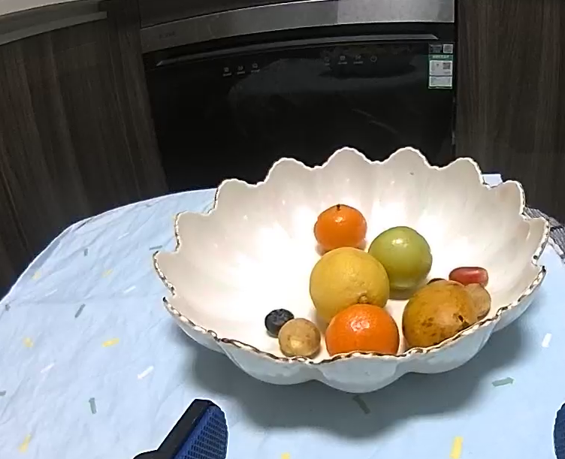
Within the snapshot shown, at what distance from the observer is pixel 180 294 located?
1.029 ft

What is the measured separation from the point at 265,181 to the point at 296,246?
0.069 meters

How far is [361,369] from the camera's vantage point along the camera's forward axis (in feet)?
0.715

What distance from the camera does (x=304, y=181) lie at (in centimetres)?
45.1

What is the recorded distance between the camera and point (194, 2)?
30.79 inches

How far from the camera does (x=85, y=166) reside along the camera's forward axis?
757 mm

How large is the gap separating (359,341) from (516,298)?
100 millimetres

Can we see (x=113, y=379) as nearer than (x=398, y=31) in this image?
Yes

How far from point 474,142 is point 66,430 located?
0.806 metres

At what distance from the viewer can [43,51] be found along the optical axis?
2.039ft

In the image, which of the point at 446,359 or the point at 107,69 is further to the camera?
the point at 107,69

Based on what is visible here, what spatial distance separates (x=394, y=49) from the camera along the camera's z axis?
2.509 feet

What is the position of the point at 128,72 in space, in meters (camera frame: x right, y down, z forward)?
(-0.320, -0.312, 0.858)

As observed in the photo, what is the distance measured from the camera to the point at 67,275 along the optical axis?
0.459 m

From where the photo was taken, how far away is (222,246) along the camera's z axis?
398 millimetres

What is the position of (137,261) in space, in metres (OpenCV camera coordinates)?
(-0.152, 0.030, 0.465)

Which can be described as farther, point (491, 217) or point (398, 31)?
point (398, 31)

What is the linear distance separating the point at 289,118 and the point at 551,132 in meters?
0.508

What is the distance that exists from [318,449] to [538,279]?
0.532ft

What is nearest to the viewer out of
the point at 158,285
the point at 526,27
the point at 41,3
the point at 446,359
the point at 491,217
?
the point at 446,359

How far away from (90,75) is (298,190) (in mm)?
537

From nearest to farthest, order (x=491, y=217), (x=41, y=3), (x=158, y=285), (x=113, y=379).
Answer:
(x=113, y=379) < (x=491, y=217) < (x=158, y=285) < (x=41, y=3)

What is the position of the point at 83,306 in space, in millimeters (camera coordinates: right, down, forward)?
(-192, 66, 406)
